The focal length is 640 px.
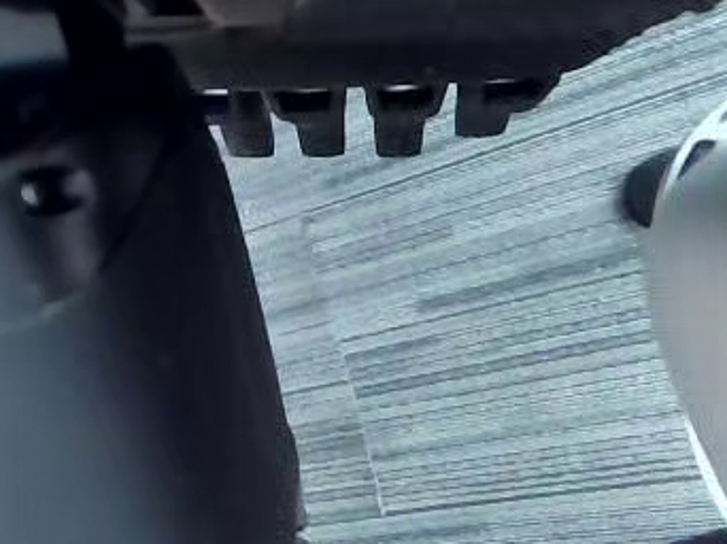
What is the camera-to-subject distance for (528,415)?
2.016 feet

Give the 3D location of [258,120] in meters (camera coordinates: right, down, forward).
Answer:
(-0.018, -0.027, 0.111)

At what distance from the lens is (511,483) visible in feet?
2.051

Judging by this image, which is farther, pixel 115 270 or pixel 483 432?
pixel 483 432

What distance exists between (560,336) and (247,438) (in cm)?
56.0

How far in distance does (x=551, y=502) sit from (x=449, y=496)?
0.094 m

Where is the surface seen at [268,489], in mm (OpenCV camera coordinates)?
(-12, 27, 79)

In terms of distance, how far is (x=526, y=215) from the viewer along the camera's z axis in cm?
60.0

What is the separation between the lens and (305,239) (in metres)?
0.675

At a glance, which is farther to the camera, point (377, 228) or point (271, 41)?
point (377, 228)

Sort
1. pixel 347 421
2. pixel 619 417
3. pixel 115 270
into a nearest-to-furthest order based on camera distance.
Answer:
1. pixel 115 270
2. pixel 619 417
3. pixel 347 421

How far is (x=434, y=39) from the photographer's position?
67mm

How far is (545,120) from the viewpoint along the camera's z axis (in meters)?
0.587

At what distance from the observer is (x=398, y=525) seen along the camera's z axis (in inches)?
26.15

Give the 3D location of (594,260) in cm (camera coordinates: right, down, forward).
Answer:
(20.5, -1.1, 58.4)

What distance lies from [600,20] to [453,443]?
60.9 cm

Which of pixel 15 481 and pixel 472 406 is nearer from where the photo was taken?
pixel 15 481

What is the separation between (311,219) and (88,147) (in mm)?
623

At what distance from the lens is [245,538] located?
7.5 centimetres

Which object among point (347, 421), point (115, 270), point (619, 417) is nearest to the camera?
point (115, 270)

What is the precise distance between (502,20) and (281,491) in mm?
62

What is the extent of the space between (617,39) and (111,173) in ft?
0.176

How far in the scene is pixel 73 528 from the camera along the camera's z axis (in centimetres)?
6.1
